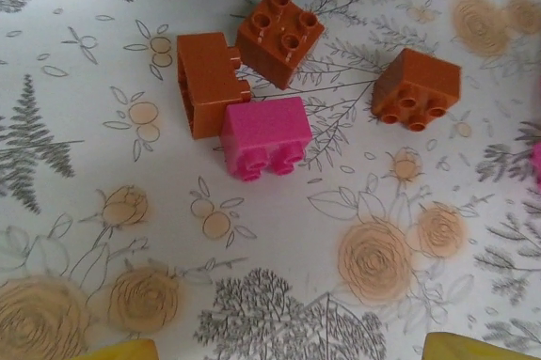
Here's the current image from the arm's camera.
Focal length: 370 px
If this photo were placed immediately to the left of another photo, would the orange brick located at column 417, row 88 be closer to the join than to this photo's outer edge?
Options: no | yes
yes
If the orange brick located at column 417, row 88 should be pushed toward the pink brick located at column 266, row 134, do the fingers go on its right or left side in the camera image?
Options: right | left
right
